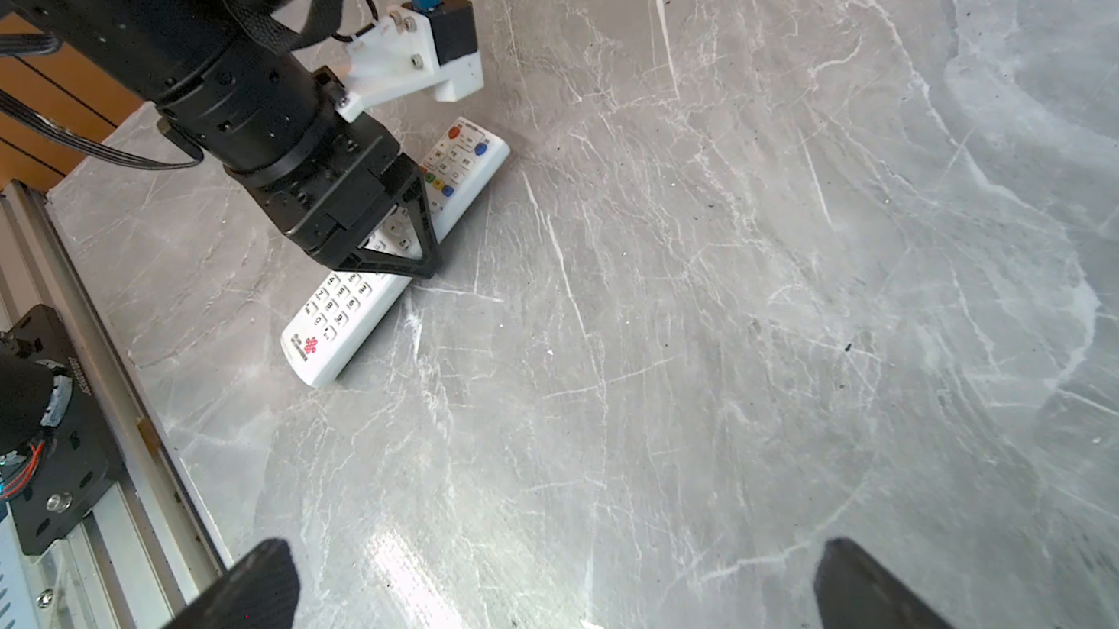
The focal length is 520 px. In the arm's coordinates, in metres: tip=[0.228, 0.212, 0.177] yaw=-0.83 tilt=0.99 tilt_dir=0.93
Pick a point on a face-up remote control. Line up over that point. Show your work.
Face-up remote control: at (330, 318)
Going straight down, the gripper lands at: (658, 566)
Offset right in the image ≈ -0.186 m
Offset up in the image ≈ 0.128 m
Image right, in the arm's axes = (cos(yaw), sin(yaw)) = (cos(-0.83), sin(-0.83)) = (0.675, -0.738)
Image up, in the arm's axes = (-sin(yaw), cos(yaw)) = (0.738, 0.675)
Move = offset right × image right + offset up × image up = -0.186 × (0.675, -0.738) + 0.128 × (0.738, 0.675) = (-0.031, 0.224) m
New position = tip + move = (0.228, 0.212) + (-0.031, 0.224) = (0.197, 0.436) m
Length of the move = √((-0.031)² + 0.224²) = 0.226 m
Lined up before moving (within 0.02 m)? 0.226 ≥ 0.02, so no
